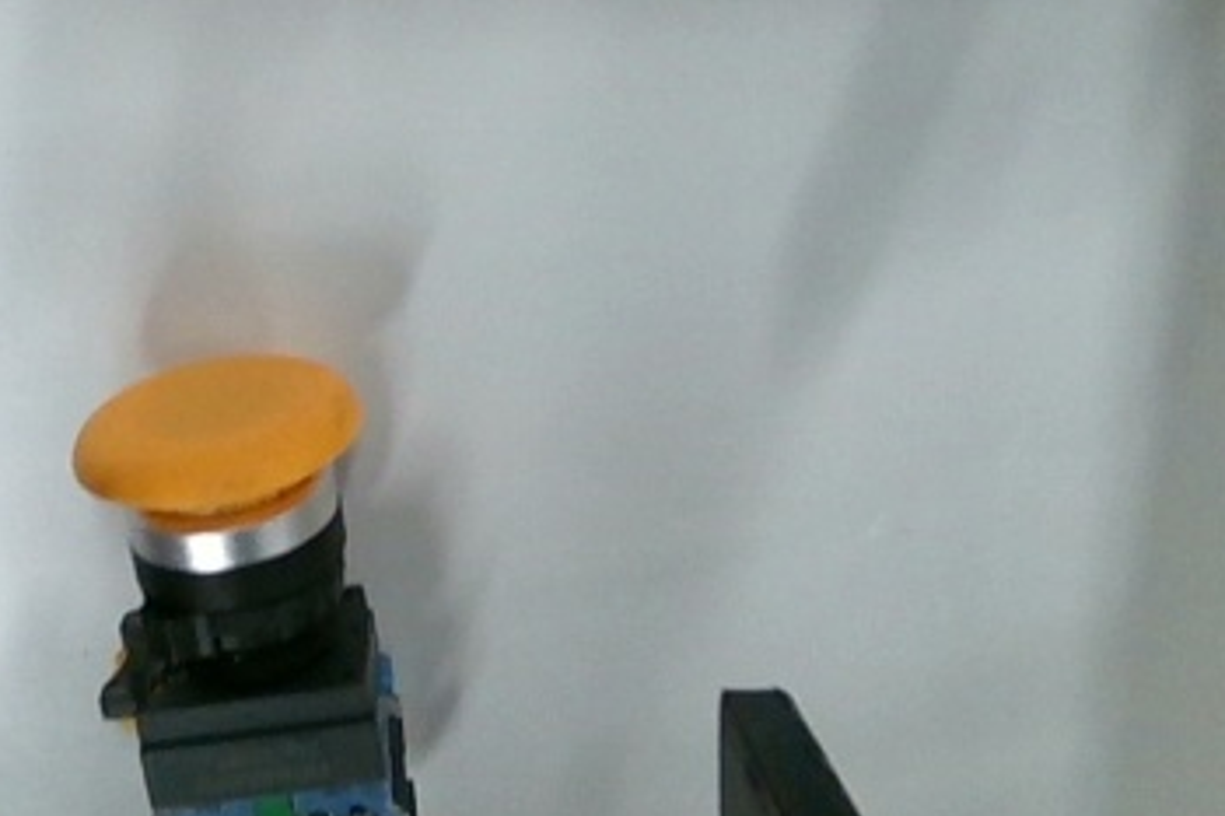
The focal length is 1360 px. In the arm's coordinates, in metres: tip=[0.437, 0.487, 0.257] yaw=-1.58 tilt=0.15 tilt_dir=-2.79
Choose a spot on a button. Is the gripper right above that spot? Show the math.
Button: pixel (236, 611)
Where the gripper would land: (322, 656)
Error right in the image: about -0.011 m
Error up in the image: about 0.008 m
Image right, in the arm's axes = (cos(yaw), sin(yaw)) = (cos(-1.58), sin(-1.58)) = (-0.009, -1.000)
Image up, in the arm's axes = (-sin(yaw), cos(yaw)) = (1.000, -0.009)
Move = error right * image right + error up * image up = -0.011 * (-0.009, -1.000) + 0.008 * (1.000, -0.009) = (0.008, 0.011) m
New position = tip + move = (0.437, 0.487) + (0.008, 0.011) = (0.445, 0.498) m
Length of the move = sqrt(0.008^2 + 0.011^2) = 0.014 m
Lined up (within 0.02 m)? 0.014 < 0.02, so yes
